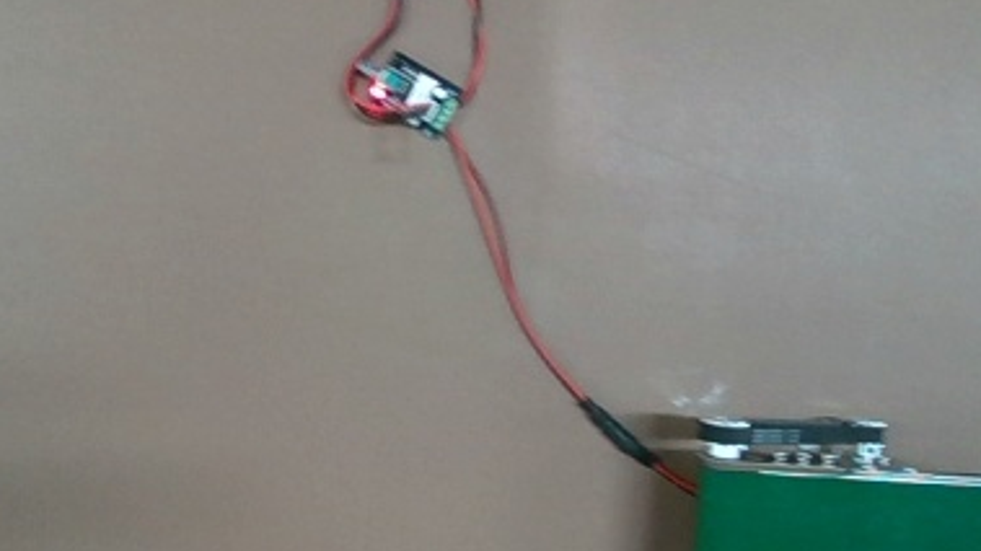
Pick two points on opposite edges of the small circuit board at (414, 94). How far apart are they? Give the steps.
Real size ≈ 5.5 cm
Edge pixels: (375, 71), (453, 118)
Apparent size = √((453 − 375)² + (118 − 71)²) = 91 px
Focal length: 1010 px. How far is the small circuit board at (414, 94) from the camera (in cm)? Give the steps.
Depth = focal length × real size ÷ apparent size = 1010 × 5.5 ÷ 91 = 61.0 cm
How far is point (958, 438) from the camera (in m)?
0.641
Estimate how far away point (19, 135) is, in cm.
60.4
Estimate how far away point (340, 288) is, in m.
0.618
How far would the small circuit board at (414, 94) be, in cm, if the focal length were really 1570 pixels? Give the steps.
Depth = focal length × real size ÷ apparent size = 1570 × 5.5 ÷ 91 = 94.9 cm
